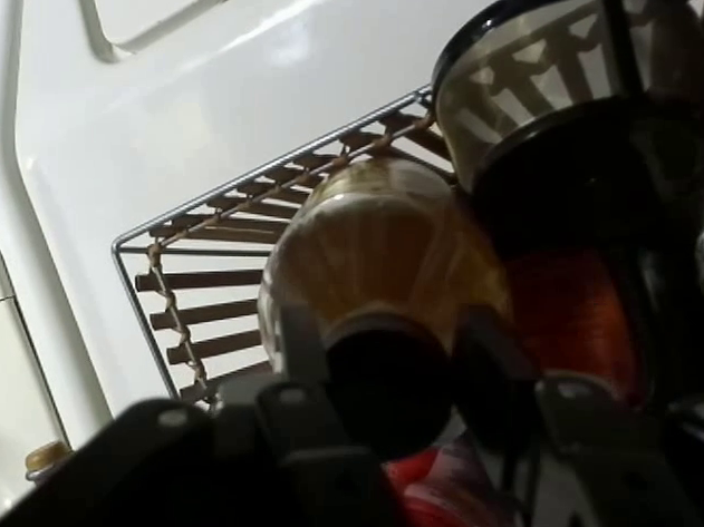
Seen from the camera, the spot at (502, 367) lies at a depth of 15 cm.
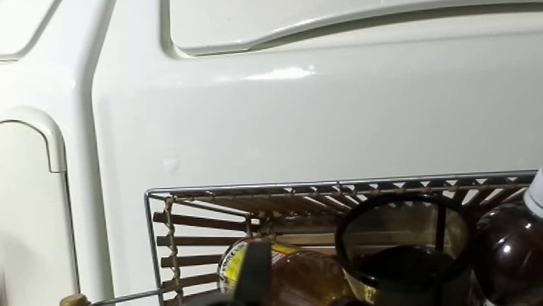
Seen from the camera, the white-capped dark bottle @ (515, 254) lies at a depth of 30 cm.
